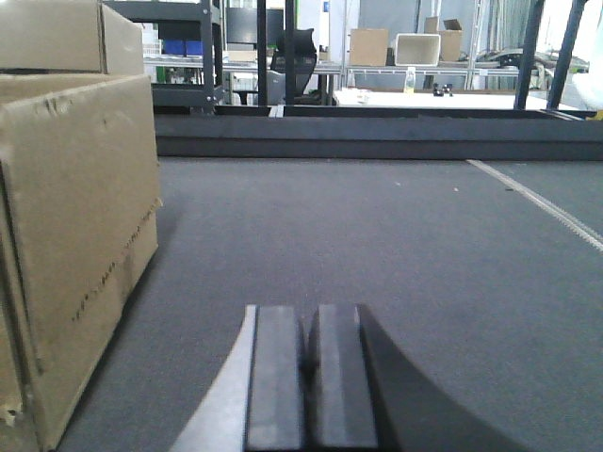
sensor-to-point x=436, y=304 distance	446mm
sensor-to-point x=13, y=264 distance	233mm
sensor-to-point x=8, y=313 distance	231mm
sensor-to-point x=522, y=301 distance	453mm
sensor-to-point x=247, y=220 distance	638mm
sensor-to-point x=261, y=384 distance	84mm
point x=503, y=420 depth estimate	314mm
distance from point x=8, y=313 to point x=13, y=264	24mm
